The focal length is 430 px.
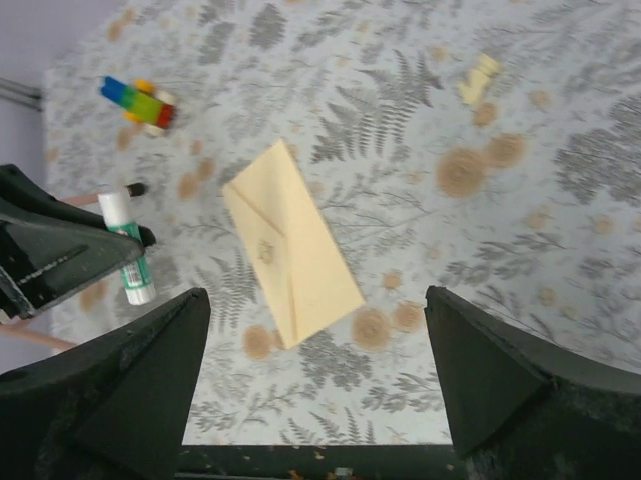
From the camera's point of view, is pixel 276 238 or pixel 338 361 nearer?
pixel 338 361

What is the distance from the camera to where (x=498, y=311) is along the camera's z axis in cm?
36.7

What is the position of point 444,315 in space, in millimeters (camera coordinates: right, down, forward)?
(37, 22, 128)

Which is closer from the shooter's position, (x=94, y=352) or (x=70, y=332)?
(x=94, y=352)

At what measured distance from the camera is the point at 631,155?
32.7cm

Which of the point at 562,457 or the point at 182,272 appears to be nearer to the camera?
the point at 562,457

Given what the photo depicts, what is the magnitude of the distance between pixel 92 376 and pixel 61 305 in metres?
0.785

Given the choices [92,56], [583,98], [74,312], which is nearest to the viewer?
[583,98]

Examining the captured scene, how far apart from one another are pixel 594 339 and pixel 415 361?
0.147 metres

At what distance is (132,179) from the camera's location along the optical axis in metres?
0.662

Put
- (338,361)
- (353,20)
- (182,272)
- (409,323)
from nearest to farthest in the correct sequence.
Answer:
(409,323)
(338,361)
(353,20)
(182,272)

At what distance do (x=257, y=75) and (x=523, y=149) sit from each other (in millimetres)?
331

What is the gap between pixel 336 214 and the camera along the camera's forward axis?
462 millimetres

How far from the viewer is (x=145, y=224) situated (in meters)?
0.636

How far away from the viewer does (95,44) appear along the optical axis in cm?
76.1

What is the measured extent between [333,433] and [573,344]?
24.2cm

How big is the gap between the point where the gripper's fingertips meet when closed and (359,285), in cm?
29.4

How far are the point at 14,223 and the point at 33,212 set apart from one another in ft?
0.103

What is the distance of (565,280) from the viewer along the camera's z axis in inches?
13.50

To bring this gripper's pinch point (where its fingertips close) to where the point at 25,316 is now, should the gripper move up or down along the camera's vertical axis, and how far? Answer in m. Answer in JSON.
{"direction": "down", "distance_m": 0.031}

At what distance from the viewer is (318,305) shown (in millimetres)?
459

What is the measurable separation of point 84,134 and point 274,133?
1.413 feet

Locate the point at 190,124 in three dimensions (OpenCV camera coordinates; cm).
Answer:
(-18.0, -16.0, 60.1)

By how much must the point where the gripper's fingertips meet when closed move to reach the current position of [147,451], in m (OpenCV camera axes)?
(-0.038, 0.028, -0.053)

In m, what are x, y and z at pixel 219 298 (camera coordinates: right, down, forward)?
(-0.126, 0.073, 0.540)

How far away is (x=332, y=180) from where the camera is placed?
469 millimetres

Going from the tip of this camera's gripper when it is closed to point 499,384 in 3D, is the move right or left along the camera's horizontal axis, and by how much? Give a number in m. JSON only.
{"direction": "right", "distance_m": 0.038}
